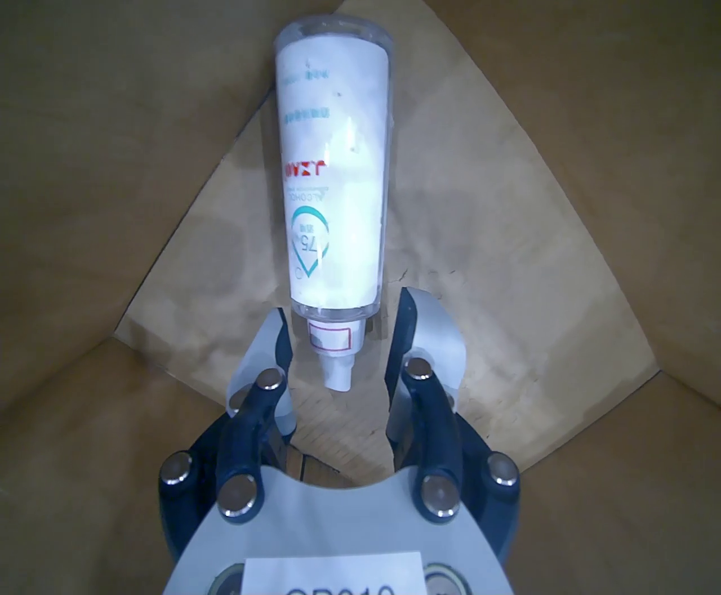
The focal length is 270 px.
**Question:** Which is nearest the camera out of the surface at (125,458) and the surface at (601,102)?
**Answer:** The surface at (601,102).

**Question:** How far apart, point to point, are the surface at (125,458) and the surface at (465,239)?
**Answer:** 7.1 inches.

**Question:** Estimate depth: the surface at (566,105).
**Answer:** 3.9 inches.

